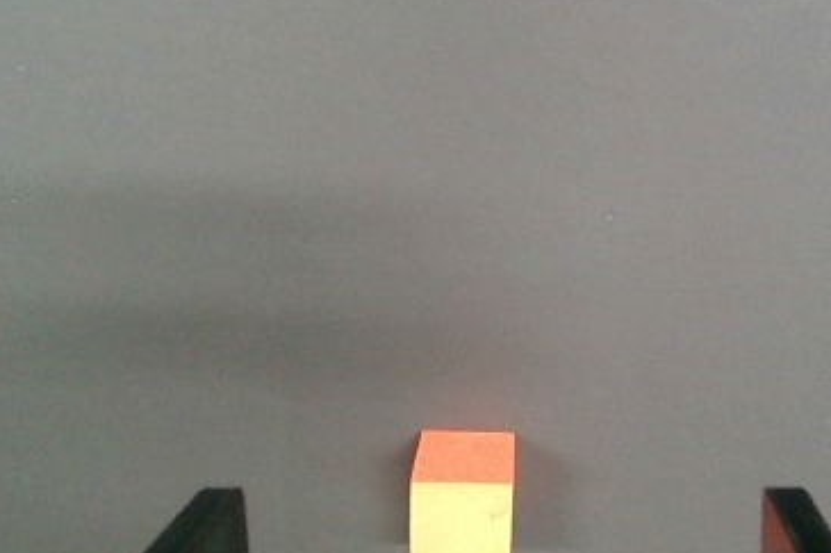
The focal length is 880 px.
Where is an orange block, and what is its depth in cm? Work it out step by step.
Position in the image: (461, 490)
Edge pixels: (410, 500), (510, 504)
Apparent size = √((510 - 410)² + (504 - 500)²) = 100 px
Physical size ≈ 5.9 cm
Depth = focal length · physical size / apparent size = 880 · 5.9 / 100 = 51.9 cm
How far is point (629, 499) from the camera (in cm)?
58.4
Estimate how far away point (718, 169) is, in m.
0.53
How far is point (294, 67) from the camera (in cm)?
50.9
